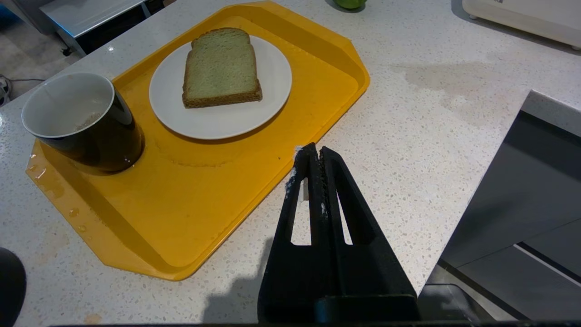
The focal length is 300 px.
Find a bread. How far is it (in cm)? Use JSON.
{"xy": [220, 80], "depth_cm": 41.3}
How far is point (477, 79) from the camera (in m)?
0.451
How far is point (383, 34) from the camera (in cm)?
50.4
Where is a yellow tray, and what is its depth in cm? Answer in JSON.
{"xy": [154, 214], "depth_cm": 34.6}
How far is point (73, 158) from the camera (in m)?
0.325
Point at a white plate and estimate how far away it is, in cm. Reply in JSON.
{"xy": [220, 121], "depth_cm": 39.9}
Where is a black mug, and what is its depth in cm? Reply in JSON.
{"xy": [77, 116], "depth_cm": 34.7}
